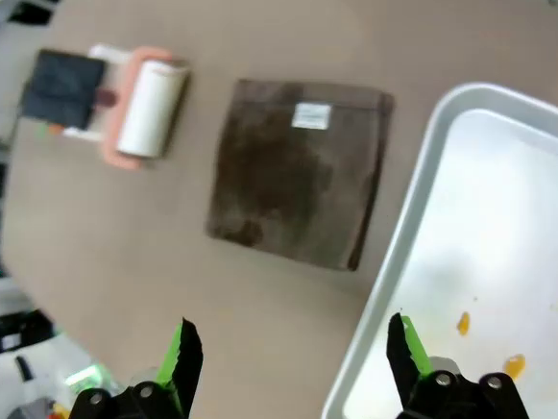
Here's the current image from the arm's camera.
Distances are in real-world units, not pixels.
direct distance the spot at (176,63)–the spot at (177,66)	0.6 cm.
direct distance the spot at (25,68)–the spot at (330,85)	296.4 cm.
direct distance the spot at (511,330)–the spot at (84,347)	57.3 cm.
the spot at (84,347) z distance from camera	46.9 cm.
the spot at (511,330) vs the spot at (84,208) nearer	The spot at (511,330).
farthest of the spot at (330,85) and the spot at (25,68)	The spot at (25,68).
the spot at (177,66) distance from lens	39.7 cm.
the spot at (176,63) depth from viewpoint	39.9 cm.
